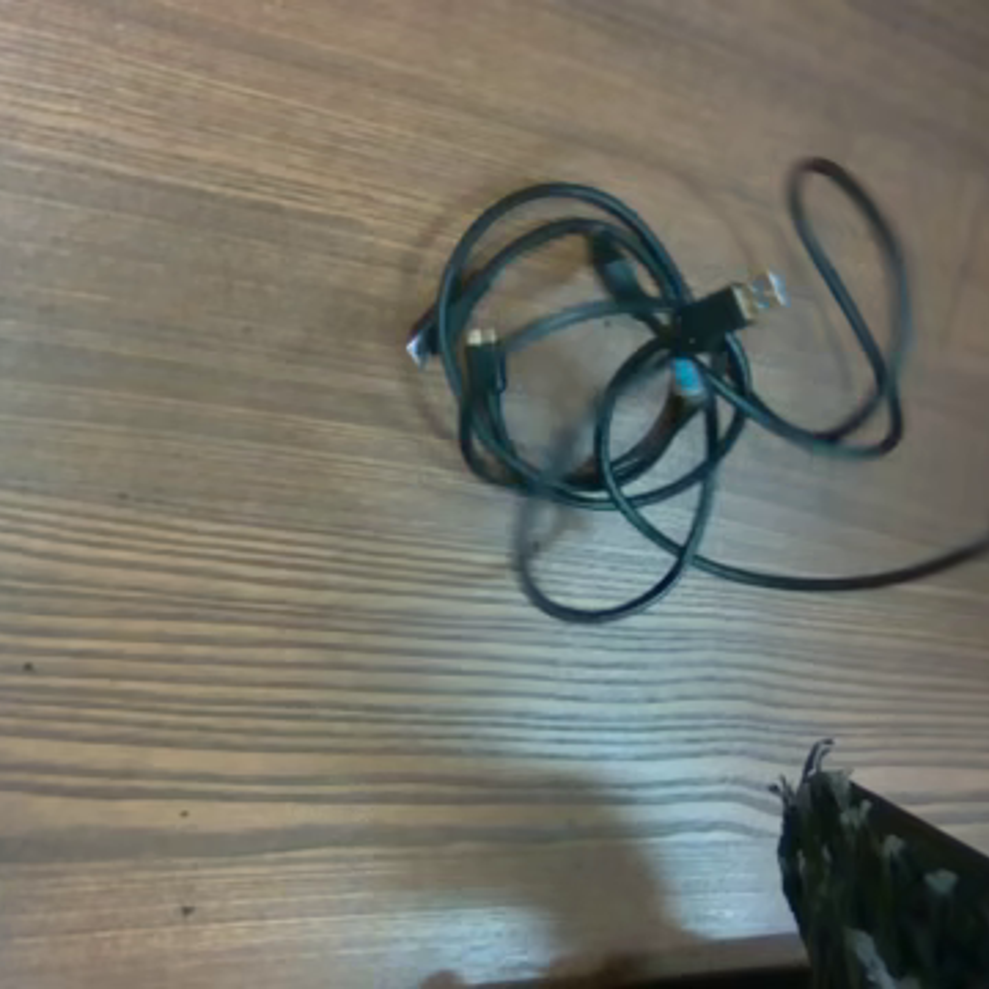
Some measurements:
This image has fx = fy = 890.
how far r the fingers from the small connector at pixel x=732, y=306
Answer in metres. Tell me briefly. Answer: The distance separating the small connector at pixel x=732, y=306 from the fingertips is 0.360 metres.
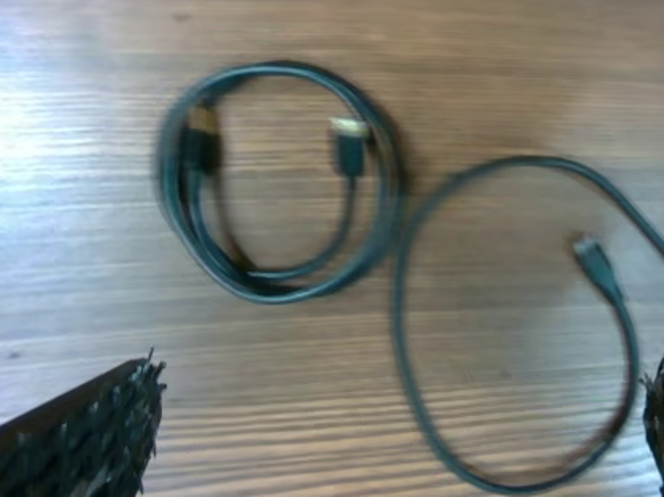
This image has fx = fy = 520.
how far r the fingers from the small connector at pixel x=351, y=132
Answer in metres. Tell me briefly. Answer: The distance separating the small connector at pixel x=351, y=132 from the fingertips is 0.195 metres.
